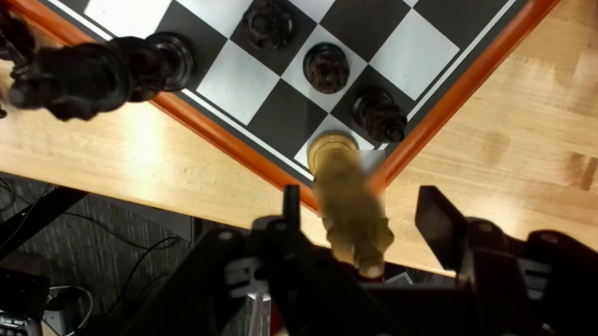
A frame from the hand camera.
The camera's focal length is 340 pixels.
> Distance from camera to the point at (244, 183): does it exceed 50 centimetres? Write 1 for yes and 0 for no.
0
> camera to the point at (150, 24) longer than camera to the point at (332, 182)? Write 1 for yes and 0 for no.
1
> The point at (425, 286) or the point at (521, 27): which one is farther away from the camera?
The point at (521, 27)
> What's the depth of the point at (237, 80) in this frame?
22.3 centimetres
> What's the camera's distance to the point at (377, 206)?
15.3 centimetres
